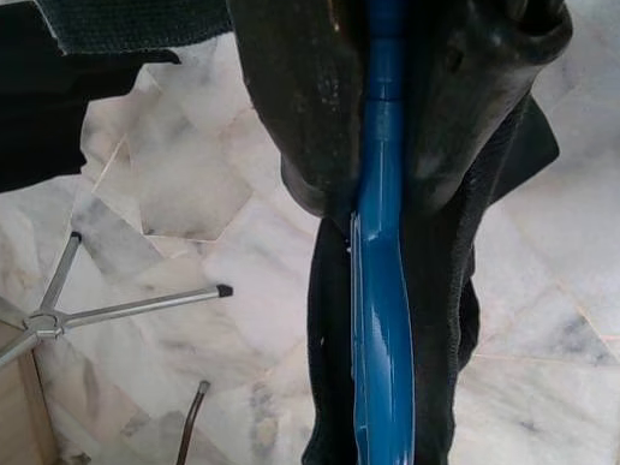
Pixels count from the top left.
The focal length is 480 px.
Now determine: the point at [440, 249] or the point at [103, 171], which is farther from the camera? Probably the point at [103, 171].
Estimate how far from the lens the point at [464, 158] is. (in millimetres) That's 70 mm.
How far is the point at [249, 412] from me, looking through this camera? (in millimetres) It's 1181 mm away.
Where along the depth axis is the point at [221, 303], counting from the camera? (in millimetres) Estimated at 1098 mm.
